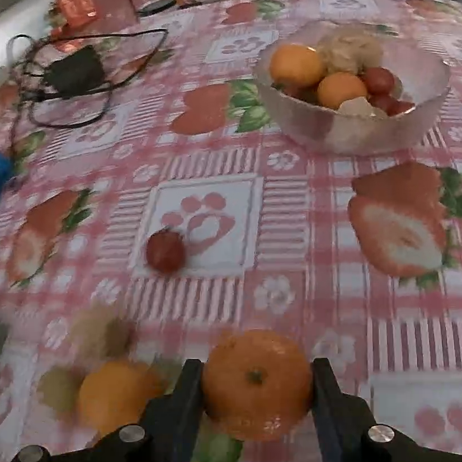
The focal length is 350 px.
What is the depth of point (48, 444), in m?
0.15
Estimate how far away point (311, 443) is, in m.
0.13
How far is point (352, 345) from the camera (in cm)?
14.8
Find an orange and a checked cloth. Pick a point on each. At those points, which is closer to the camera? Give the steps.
Orange: at (256, 382), depth ≈ 10.3 cm
Checked cloth: at (448, 344), depth ≈ 13.8 cm
Comparison: 10.3 < 13.8
Closer: orange
